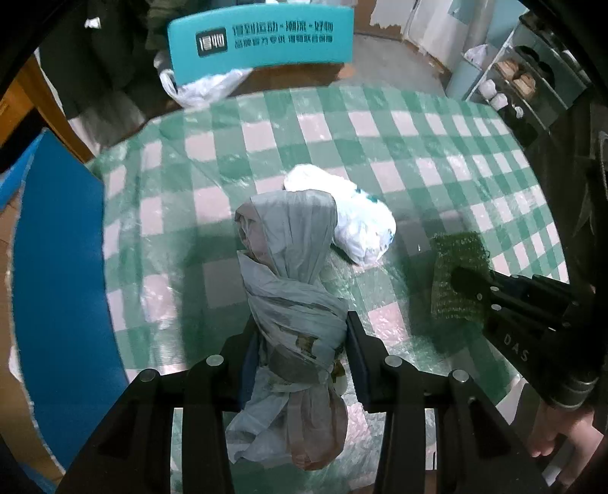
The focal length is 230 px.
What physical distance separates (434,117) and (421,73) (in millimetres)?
1209

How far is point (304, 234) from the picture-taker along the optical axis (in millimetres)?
92

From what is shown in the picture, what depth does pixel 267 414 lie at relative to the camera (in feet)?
0.27

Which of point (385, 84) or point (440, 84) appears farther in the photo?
point (440, 84)

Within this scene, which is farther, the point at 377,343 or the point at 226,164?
the point at 226,164

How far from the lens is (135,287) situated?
0.15m

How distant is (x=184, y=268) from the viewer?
0.16 meters

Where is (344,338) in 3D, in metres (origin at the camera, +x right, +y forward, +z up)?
(0.018, 0.097, -0.036)

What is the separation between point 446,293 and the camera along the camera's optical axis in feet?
0.51

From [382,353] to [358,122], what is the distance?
0.24 m

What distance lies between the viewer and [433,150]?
236 mm

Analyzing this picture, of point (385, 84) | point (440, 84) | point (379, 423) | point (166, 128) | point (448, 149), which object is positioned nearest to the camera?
point (379, 423)

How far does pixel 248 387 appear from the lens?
7.3 centimetres

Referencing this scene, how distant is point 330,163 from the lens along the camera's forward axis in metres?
0.21

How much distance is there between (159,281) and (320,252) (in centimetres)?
13.1

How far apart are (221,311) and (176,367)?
2.24 inches

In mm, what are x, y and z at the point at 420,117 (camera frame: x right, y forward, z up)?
(155, 239, 183)

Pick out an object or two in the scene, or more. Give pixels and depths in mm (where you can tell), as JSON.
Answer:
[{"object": "checked tablecloth", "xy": [418, 151], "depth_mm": 232}, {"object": "knotted grey plastic bag", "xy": [292, 266], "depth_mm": 92}, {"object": "blue board", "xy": [61, 285]}, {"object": "green cloth", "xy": [461, 262], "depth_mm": 146}, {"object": "white plastic bag", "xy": [201, 87], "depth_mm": 298}]
